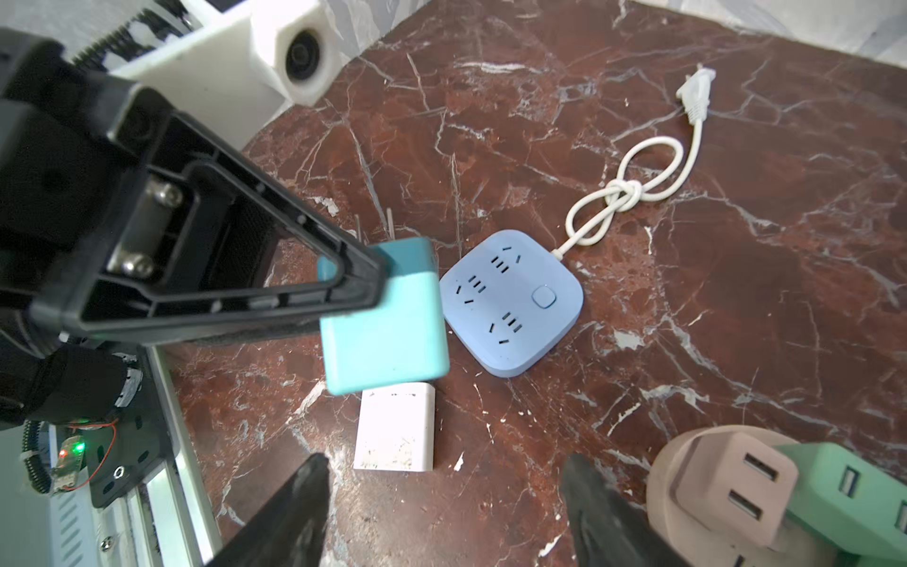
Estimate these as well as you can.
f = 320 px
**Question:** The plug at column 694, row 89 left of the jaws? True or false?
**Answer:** False.

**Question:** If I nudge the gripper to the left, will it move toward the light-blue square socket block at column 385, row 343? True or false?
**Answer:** True.

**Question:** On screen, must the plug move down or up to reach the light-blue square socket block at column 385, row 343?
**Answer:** Down.

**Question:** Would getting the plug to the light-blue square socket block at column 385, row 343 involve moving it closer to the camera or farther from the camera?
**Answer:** Closer.

